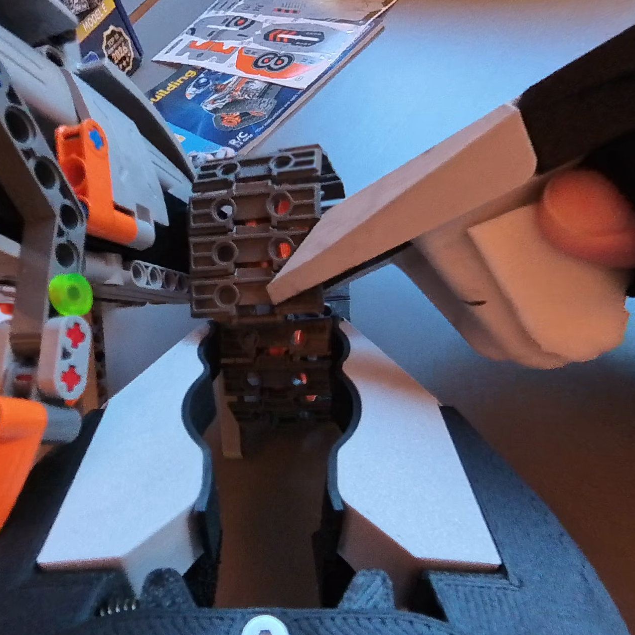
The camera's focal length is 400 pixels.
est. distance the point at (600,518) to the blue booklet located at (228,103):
0.308 metres
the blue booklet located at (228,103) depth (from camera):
0.295 metres
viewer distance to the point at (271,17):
0.350 metres
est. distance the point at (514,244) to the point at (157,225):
0.090 metres
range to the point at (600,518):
0.132 metres
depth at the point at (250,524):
0.143 metres
